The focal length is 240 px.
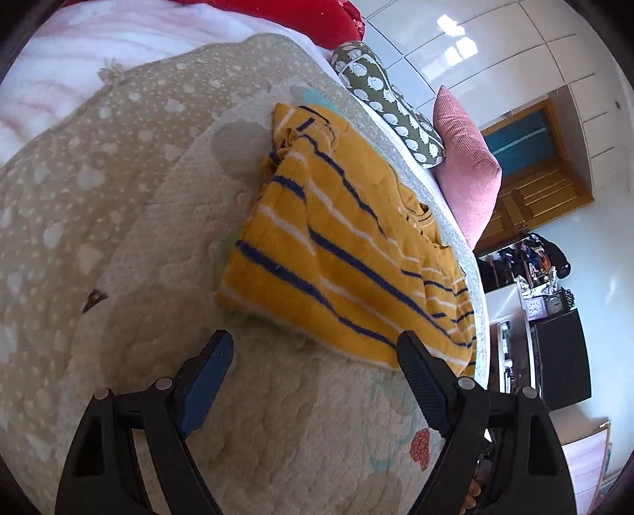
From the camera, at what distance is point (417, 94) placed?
1506mm

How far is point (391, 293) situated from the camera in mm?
153

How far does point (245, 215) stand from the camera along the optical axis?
159 millimetres

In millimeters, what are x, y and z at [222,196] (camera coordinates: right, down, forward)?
(-62, -46, 150)

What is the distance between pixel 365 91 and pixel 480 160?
1.022 feet

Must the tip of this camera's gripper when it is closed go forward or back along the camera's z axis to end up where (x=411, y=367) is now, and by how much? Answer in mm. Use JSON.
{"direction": "back", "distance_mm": 35}

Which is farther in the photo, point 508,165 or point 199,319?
point 508,165

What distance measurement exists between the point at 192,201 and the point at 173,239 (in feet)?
0.099

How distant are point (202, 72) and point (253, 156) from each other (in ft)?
0.369

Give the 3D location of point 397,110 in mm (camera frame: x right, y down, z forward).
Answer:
(198, -374, 475)

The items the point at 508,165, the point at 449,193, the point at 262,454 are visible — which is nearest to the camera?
the point at 262,454

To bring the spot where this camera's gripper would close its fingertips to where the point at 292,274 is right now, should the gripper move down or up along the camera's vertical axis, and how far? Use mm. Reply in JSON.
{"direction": "up", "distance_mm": 31}

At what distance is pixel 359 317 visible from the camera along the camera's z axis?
161mm

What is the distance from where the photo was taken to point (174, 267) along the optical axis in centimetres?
11.2

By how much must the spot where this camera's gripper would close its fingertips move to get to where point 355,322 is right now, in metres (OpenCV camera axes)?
(0.027, 0.003, 0.029)

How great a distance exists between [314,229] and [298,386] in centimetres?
9.5

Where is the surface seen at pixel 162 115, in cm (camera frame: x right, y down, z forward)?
(-11.2, -11.1, 12.8)

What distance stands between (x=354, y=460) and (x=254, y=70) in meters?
0.409

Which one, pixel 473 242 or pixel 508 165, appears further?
pixel 508 165

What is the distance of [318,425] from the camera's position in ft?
0.434

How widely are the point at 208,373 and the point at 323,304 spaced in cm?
6.7

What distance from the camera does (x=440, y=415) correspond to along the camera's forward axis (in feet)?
0.210

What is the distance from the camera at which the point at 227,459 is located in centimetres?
8.8

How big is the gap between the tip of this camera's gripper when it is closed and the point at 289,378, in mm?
37

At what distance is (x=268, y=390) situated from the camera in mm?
122

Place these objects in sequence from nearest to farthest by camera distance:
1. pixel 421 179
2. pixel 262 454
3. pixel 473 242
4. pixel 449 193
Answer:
pixel 262 454 < pixel 421 179 < pixel 449 193 < pixel 473 242

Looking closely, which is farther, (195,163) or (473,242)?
(473,242)
